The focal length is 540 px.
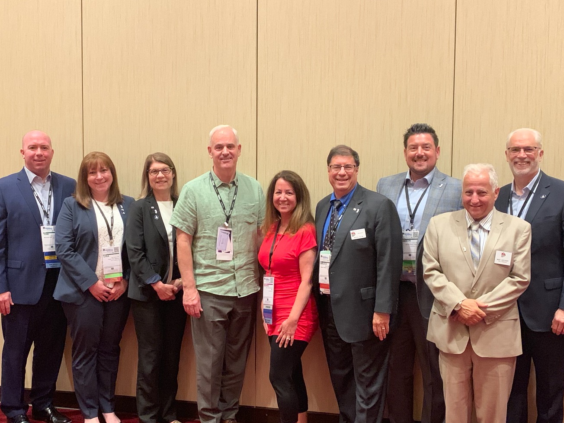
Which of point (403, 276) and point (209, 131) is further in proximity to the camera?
point (209, 131)

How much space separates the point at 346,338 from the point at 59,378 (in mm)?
2399

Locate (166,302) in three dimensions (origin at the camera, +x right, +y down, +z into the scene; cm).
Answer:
(-77, 61, 365)

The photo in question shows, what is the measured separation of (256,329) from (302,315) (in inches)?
31.4

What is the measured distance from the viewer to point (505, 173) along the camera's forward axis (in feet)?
11.4

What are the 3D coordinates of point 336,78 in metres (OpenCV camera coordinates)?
(0.37, -0.90, 3.69)

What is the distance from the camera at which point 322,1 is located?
370 centimetres

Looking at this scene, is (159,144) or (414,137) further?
(159,144)

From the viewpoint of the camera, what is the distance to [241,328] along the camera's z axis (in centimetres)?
347

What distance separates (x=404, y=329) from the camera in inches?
128

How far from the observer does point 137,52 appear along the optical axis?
13.1 feet

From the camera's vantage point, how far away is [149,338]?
11.8 ft

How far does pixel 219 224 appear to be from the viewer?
337 centimetres

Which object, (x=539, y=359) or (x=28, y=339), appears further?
(x=28, y=339)

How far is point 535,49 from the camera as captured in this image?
3426mm

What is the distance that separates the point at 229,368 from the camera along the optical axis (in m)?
3.49

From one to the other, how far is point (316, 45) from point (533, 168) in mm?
1630

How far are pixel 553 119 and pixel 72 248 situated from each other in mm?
3162

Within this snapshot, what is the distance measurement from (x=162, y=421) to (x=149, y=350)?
538 mm

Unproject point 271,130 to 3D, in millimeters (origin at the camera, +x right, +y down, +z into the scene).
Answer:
(-71, -558, 3780)

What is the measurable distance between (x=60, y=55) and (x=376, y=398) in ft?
10.9
